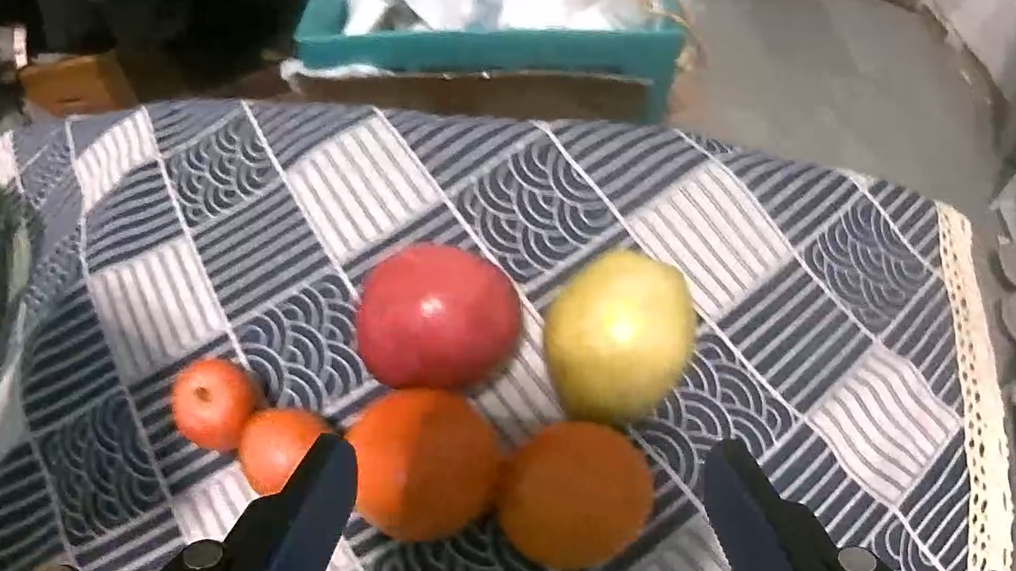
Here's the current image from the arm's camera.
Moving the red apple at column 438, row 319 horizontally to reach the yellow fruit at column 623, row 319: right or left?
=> right
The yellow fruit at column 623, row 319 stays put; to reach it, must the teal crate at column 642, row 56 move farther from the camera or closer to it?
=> closer
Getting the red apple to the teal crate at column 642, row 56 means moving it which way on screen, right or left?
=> right
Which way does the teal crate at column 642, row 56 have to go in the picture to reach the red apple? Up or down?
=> down
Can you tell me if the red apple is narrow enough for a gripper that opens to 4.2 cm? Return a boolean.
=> False
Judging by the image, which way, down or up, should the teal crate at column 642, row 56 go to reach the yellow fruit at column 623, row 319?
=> down
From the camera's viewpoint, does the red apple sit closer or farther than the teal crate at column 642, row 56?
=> closer
